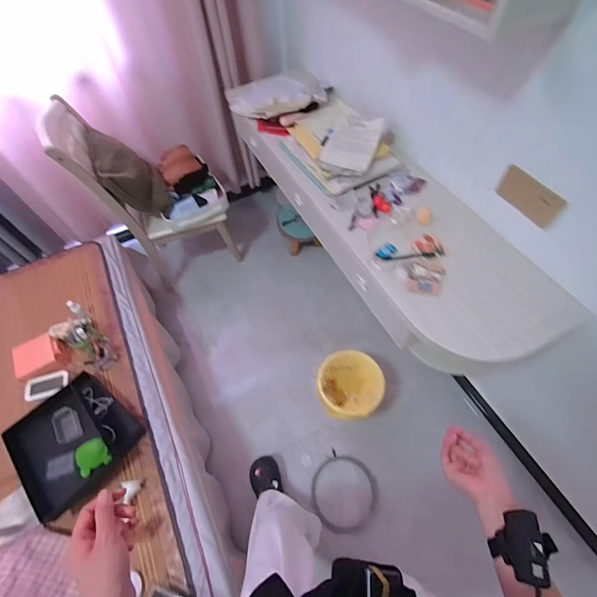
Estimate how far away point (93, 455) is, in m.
0.917
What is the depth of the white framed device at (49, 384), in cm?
109.0
